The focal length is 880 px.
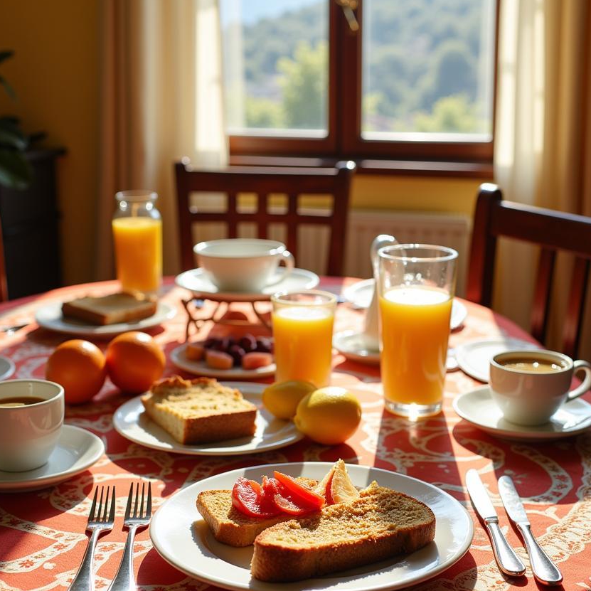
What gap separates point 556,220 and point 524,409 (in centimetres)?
72

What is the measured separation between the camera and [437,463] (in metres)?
1.05

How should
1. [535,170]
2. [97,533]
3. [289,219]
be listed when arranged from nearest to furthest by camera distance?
1. [97,533]
2. [289,219]
3. [535,170]

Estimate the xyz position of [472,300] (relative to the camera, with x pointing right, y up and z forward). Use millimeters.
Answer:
(405, -11, 2004)

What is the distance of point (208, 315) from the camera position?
1.72 m

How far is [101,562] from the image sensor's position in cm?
82

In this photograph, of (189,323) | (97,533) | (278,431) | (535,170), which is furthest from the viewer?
(535,170)

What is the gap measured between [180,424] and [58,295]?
2.89 ft

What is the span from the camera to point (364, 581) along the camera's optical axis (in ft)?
2.48

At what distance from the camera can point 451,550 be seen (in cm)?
80

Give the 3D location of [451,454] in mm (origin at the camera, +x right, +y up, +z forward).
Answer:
(194, -197, 1084)

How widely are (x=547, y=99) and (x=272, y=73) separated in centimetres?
115

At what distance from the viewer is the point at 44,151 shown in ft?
11.5

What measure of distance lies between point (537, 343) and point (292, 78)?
2298mm

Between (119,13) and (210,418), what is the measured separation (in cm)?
268

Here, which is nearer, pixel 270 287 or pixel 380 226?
pixel 270 287

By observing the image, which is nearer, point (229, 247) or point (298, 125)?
point (229, 247)

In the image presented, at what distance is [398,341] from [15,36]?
9.84 ft

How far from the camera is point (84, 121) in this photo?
144 inches

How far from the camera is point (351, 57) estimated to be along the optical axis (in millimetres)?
3508

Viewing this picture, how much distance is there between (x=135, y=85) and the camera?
11.2 ft

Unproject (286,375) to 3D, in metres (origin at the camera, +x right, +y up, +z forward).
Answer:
(-0.01, -0.12, 1.31)

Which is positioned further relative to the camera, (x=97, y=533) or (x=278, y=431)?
(x=278, y=431)
